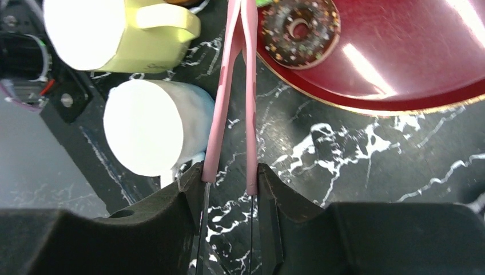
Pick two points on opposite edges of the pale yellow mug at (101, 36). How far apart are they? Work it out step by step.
True size ≈ 12.3 cm
Edge pixels: (48, 36), (197, 36)
Size in the image = 197 - 48 = 149 px
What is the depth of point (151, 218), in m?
0.065
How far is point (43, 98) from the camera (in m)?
0.389
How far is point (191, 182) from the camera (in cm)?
10.8
